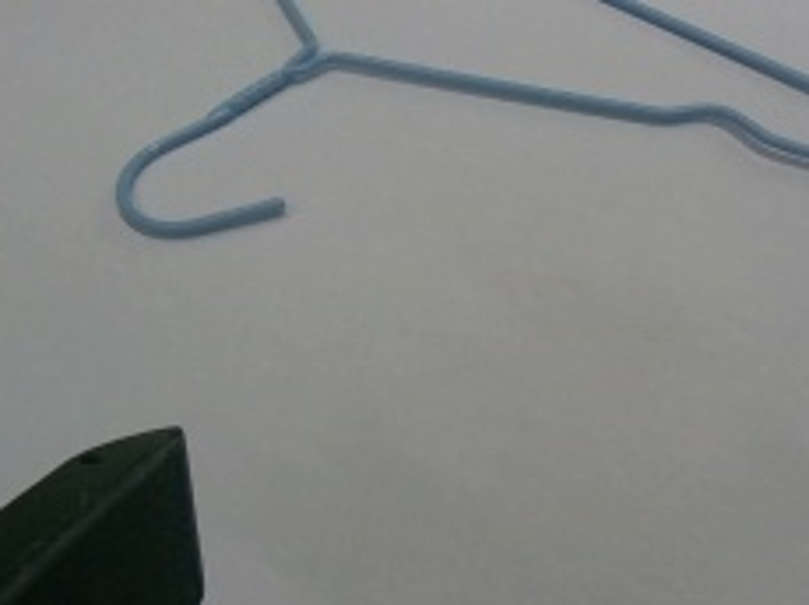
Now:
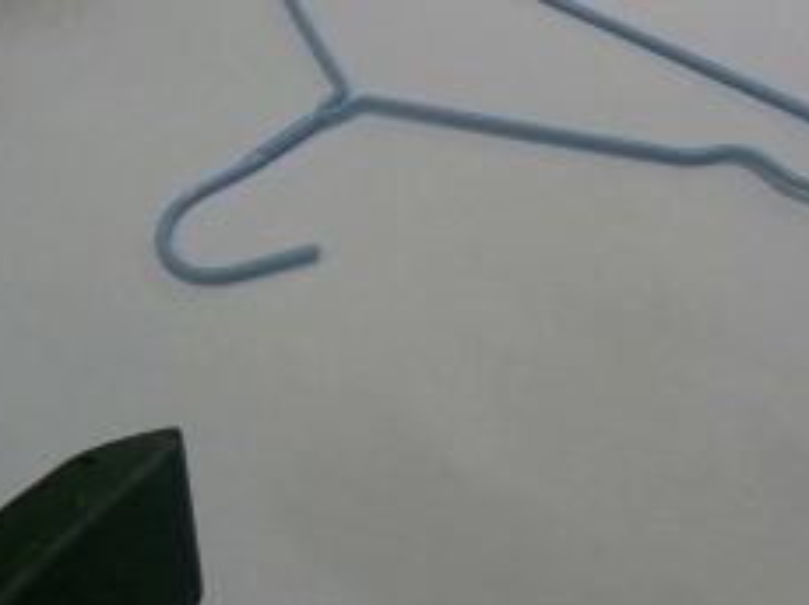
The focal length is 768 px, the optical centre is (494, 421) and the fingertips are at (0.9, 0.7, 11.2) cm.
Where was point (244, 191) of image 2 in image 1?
[209, 145]
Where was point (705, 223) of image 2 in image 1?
[679, 181]
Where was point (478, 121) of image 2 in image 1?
[451, 78]
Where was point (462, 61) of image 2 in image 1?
[435, 20]
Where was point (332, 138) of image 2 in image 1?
[301, 95]
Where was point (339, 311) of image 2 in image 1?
[306, 265]
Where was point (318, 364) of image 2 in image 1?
[283, 318]
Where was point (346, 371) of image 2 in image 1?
[312, 325]
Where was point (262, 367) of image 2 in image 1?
[225, 321]
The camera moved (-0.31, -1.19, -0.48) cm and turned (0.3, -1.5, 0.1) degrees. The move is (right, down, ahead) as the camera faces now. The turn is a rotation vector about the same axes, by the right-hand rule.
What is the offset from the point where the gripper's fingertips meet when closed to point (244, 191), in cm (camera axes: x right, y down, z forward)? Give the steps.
Same point in image 1: (209, 145)
Lens distortion: small
With the camera's turn undone = (209, 145) rotated by (-0.3, 1.5, -0.1) degrees = (232, 153)
Disparity in y = 153 − 191 = -38 px
Pixels from centre = 153 − 421 = -268 px
Depth = (focal length × move down − pixels from centre × move ahead) / disparity = (768 × (-1.19) − (-268) × (-0.48)) / (-38) = (-913.92 − 128.64) / (-38) = -1042.56 / (-38) = 27.4 cm
Right of the camera = (x − centre x) × depth / focal length = (244 − 494) × 27.4 / 768 = -8.9 cm
Down from the camera = (y − centre y) × depth / focal length = (191 − 421) × 27.4 / 768 = -8.2 cm
From the fingertips = (right, down, depth) − fingertips = (-8.9, -8.2, 27.4) − (0.9, 0.7, 11.2) = (-9.8, -8.9, 16.2) cm
Between the fingers? no
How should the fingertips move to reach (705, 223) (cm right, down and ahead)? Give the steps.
Same point in image 1: (679, 181)
Lens distortion: small
With the camera's turn undone = (679, 181) rotated by (-0.3, 1.5, -0.1) degrees = (700, 183)
Disparity in y = 183 − 223 = -40 px
Pixels from centre = 183 − 421 = -238 px
Depth = (focal length × move down − pixels from centre × move ahead) / disparity = (768 × (-1.19) − (-238) × (-0.48)) / (-40) = (-913.92 − 114.24) / (-40) = -1028.16 / (-40) = 25.7 cm
Right of the camera = (x − centre x) × depth / focal length = (705 − 494) × 25.7 / 768 = 7.1 cm
Down from the camera = (y − centre y) × depth / focal length = (223 − 421) × 25.7 / 768 = -6.6 cm
From the fingertips = (right, down, depth) − fingertips = (7.1, -6.6, 25.7) − (0.9, 0.7, 11.2) = (6.2, -7.3, 14.5) cm
Between the fingers? no
